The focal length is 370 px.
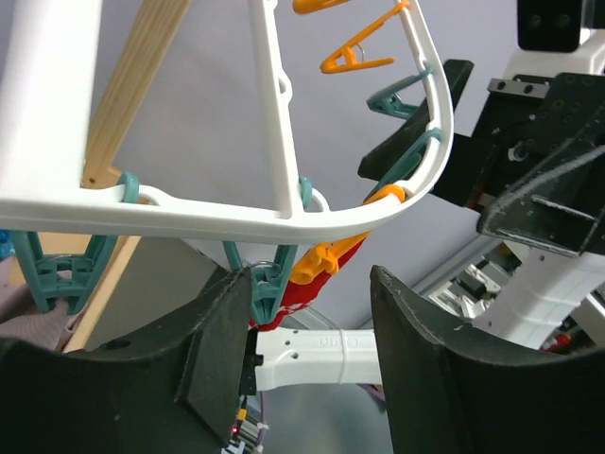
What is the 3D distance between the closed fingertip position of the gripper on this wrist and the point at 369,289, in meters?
0.632

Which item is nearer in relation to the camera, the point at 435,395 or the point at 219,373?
the point at 435,395

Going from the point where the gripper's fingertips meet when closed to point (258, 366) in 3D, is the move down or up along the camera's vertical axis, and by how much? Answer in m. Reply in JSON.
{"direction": "down", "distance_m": 0.139}

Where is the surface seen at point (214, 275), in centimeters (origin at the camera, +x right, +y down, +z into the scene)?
(-17.7, 9.1, 70.2)

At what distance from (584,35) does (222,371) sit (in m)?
0.287

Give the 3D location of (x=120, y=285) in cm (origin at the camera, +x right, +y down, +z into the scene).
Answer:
(-28.4, 8.7, 55.8)

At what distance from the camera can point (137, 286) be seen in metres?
0.579

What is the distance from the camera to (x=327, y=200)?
0.674 meters

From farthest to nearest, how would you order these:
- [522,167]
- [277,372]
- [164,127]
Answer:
[164,127] → [277,372] → [522,167]

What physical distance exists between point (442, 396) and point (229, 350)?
65mm

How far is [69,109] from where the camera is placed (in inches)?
4.84

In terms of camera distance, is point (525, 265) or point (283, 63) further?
point (283, 63)

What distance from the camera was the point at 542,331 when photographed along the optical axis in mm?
388

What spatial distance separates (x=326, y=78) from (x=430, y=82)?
13.29 inches

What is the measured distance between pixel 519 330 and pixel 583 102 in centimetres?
26.0

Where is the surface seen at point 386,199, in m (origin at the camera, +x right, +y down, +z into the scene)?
(0.040, -0.014, 0.186)

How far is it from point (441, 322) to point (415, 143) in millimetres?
180

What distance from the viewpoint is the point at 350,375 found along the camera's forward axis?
442mm

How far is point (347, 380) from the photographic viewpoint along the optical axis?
1.464 ft

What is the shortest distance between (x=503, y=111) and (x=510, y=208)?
4.83 inches

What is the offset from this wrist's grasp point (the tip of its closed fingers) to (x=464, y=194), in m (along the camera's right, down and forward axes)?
(0.115, -0.044, 0.122)

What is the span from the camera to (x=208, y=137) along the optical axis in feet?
2.092

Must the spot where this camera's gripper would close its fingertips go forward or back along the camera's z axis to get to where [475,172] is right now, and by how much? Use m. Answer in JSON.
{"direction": "forward", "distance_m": 0.116}

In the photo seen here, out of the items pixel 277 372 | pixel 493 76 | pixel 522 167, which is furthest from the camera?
pixel 493 76

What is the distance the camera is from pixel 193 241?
2.403ft

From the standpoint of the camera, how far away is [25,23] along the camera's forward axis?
0.126 m

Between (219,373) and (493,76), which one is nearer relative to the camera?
(219,373)
